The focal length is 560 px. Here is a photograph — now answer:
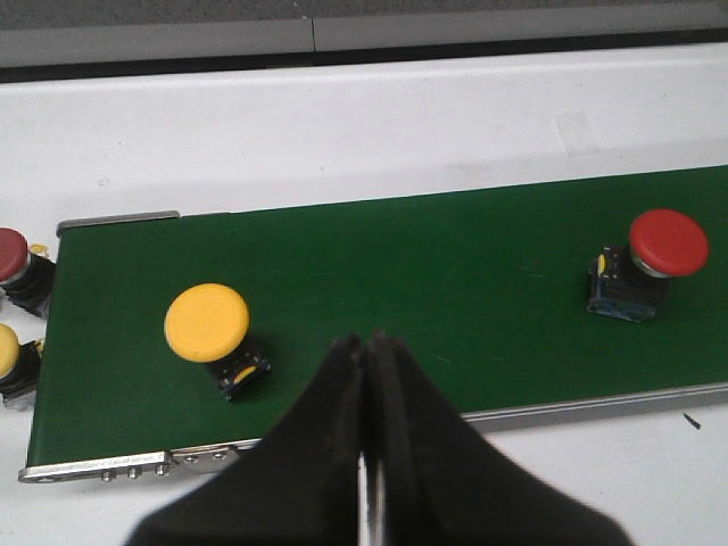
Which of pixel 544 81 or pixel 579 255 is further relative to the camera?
pixel 544 81

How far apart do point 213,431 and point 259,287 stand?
0.087 m

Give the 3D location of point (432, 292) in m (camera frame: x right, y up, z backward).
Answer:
(0.042, -0.028, -0.343)

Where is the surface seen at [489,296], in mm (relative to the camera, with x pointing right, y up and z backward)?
(77, -30, -342)

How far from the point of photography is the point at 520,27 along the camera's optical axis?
512 mm

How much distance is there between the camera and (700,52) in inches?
20.97

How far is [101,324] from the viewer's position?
0.332 m

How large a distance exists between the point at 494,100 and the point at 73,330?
0.382 meters

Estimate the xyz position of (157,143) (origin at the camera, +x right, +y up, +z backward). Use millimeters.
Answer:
(-176, 88, -477)

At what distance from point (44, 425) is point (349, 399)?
28.4 centimetres

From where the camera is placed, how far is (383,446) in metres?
0.083

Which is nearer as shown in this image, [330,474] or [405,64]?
[330,474]

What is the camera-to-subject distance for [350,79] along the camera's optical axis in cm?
51.5

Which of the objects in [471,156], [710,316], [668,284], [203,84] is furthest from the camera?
[203,84]

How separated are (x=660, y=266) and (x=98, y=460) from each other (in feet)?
1.018

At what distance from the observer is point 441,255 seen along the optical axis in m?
0.356

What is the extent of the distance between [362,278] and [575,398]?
0.140 m

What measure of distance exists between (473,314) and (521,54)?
30.8 centimetres

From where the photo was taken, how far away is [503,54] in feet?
1.744

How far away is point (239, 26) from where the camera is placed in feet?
1.576

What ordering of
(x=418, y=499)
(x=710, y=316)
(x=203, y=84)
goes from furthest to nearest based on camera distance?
(x=203, y=84) > (x=710, y=316) > (x=418, y=499)

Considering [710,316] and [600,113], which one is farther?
[600,113]

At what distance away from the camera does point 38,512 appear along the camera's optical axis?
1.142 ft
